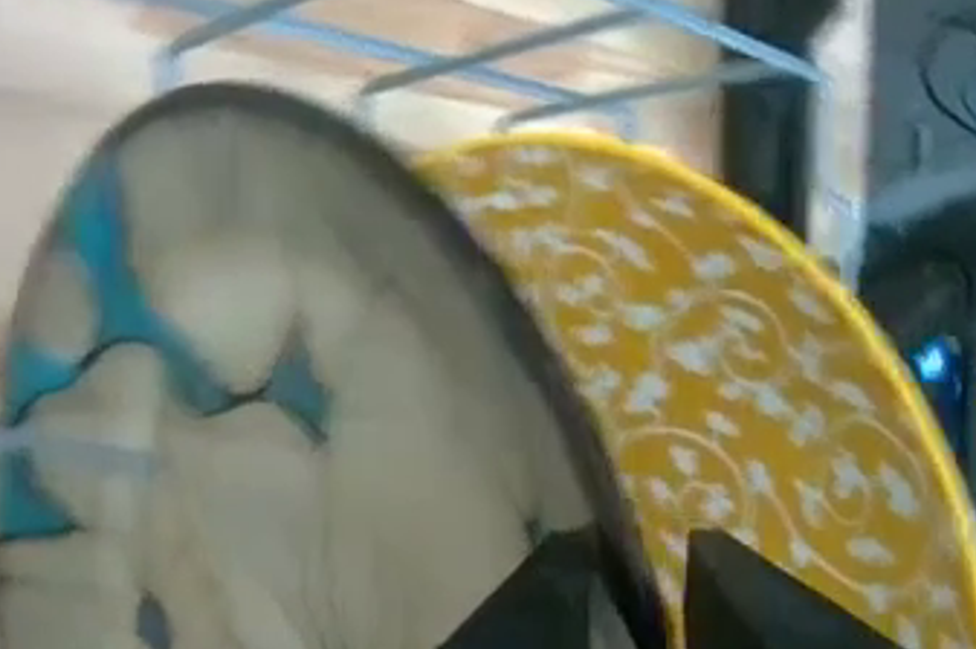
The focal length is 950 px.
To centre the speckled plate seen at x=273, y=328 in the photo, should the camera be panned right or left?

Left

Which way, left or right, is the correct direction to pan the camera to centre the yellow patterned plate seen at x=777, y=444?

Right

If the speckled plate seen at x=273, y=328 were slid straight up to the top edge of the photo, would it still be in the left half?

Yes

